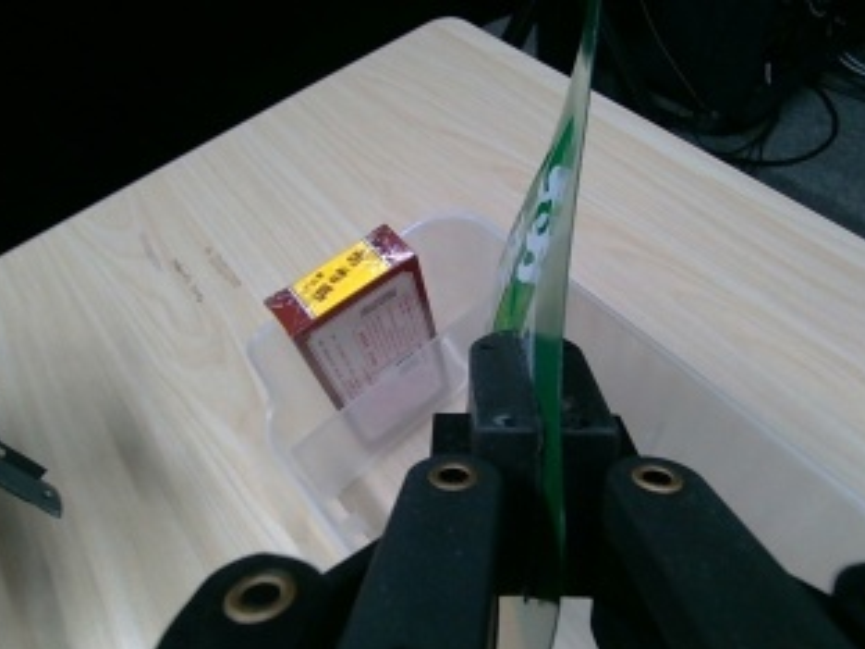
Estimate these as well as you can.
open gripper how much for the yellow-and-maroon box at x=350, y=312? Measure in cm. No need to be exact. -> 6 cm
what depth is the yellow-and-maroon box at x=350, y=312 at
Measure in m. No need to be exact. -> 0.24 m
